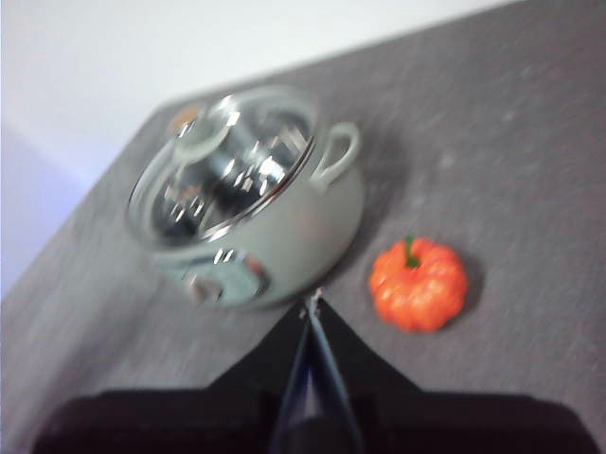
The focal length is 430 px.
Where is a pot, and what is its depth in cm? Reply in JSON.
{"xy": [275, 169], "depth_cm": 55.6}
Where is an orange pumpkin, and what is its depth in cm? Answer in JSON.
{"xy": [418, 283], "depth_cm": 35.1}
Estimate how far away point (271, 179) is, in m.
0.565
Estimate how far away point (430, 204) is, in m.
0.465
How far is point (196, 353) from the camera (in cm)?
48.4
